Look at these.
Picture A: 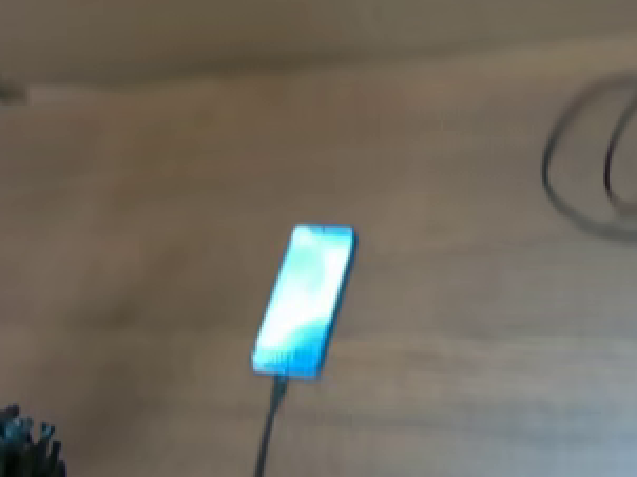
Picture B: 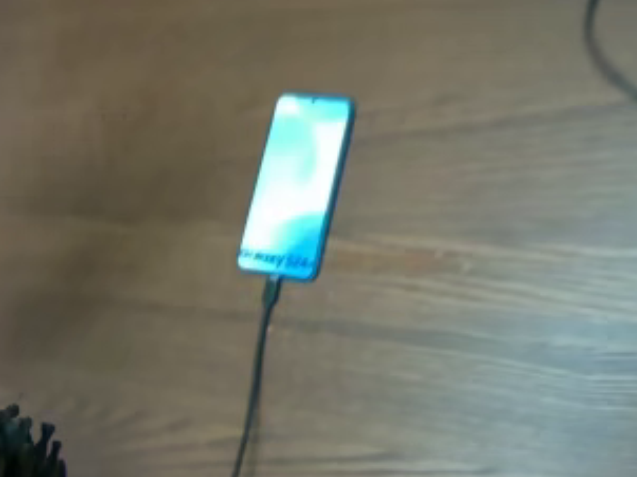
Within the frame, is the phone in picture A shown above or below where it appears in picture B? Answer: Below.
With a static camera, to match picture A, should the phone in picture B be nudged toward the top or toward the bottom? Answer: Toward the bottom.
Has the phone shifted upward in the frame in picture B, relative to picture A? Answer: Yes.
